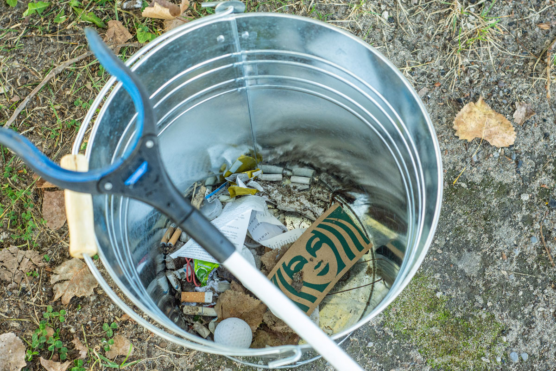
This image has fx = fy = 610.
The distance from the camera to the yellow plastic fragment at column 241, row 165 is 751 mm.
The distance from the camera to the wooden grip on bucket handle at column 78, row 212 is 483 mm.
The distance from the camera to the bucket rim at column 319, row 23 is 556 mm.
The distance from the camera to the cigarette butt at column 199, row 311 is 695 mm.
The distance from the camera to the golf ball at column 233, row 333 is 638 mm.
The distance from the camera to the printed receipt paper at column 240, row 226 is 700 mm.
